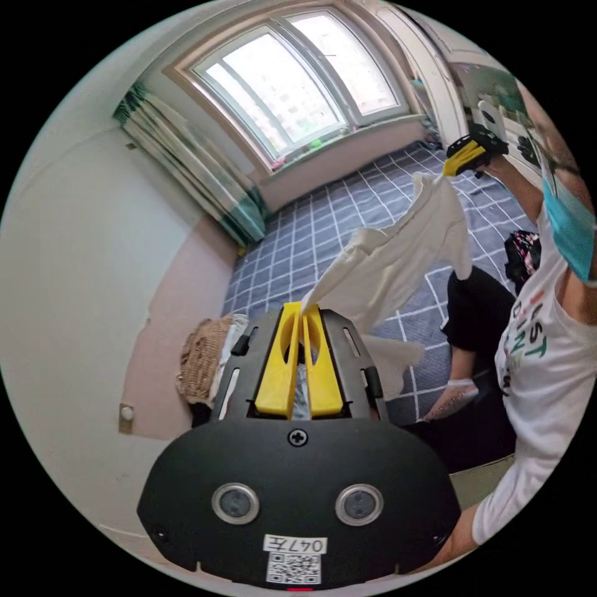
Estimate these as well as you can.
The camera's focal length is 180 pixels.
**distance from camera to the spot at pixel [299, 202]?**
Roughly 1.72 m.

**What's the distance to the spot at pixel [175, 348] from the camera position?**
Somewhere near 1.03 m.

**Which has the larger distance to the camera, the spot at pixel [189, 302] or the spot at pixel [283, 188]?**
The spot at pixel [283, 188] is deeper.

